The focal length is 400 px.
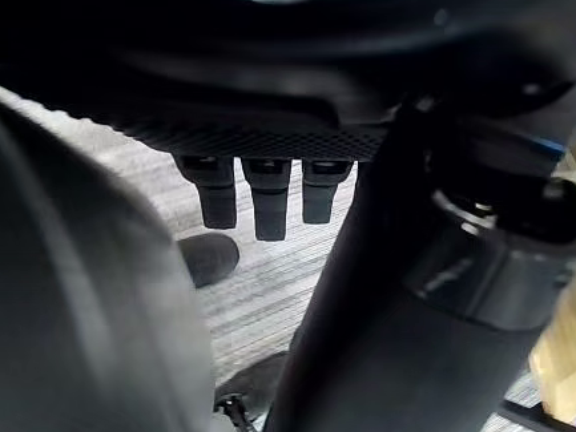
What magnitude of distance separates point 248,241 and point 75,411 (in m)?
0.478

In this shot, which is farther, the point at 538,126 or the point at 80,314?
the point at 80,314

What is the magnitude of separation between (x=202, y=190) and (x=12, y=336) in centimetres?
6.4

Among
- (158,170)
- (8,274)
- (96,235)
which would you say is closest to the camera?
(8,274)

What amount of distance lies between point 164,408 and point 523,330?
0.364ft

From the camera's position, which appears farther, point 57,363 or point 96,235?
point 96,235

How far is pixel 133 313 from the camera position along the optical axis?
0.142 metres

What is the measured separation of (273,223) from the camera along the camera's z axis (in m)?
0.178

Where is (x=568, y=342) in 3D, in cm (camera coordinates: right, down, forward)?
(39.4, 17.7, 53.3)

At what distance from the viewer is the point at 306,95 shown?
6.2 cm

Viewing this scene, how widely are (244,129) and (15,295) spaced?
3.14 inches

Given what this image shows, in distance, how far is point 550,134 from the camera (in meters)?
0.059

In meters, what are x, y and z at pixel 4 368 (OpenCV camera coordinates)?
(-0.068, 0.037, 0.100)

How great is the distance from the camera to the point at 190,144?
0.274 feet

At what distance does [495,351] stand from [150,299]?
128 millimetres

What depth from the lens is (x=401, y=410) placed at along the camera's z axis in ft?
0.215

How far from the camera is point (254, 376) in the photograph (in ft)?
1.821

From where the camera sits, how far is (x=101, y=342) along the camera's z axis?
12.4cm

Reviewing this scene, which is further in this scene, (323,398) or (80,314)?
(80,314)

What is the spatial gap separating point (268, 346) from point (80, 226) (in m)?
0.471

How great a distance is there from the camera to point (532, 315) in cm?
5.7

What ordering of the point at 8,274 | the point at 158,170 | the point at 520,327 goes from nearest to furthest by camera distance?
the point at 520,327, the point at 8,274, the point at 158,170

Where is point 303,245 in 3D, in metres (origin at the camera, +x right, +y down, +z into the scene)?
(0.024, 0.044, 0.587)
